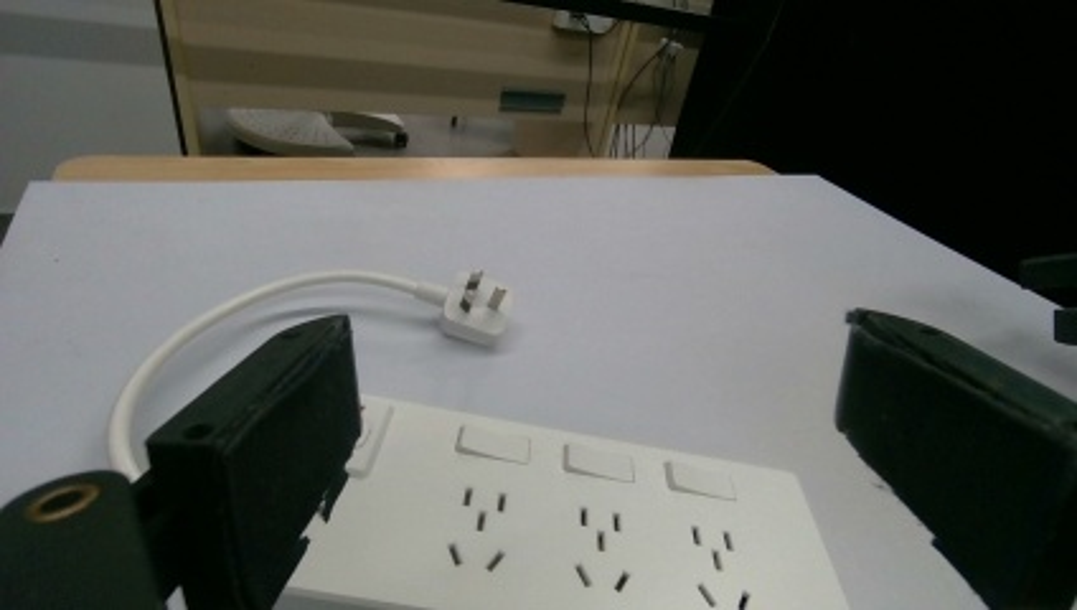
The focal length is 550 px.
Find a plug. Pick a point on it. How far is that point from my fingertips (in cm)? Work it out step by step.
Where the fingertips would meet: at (585, 342), depth ≈ 11.4 cm
Plug: at (476, 308), depth ≈ 30.6 cm
Forward = object depth − fingertip depth = 30.6 − 11.4 = 19.2 cm
Right of the fingertips ≈ -4.4 cm
Down from the fingertips ≈ -0.6 cm
Distance = √(forward² + right² + down²) = √(19.2² + (-4.4)² + (-0.6)²) = 19.7 cm
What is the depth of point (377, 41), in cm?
134.9
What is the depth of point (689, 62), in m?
1.738
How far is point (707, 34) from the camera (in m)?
1.461
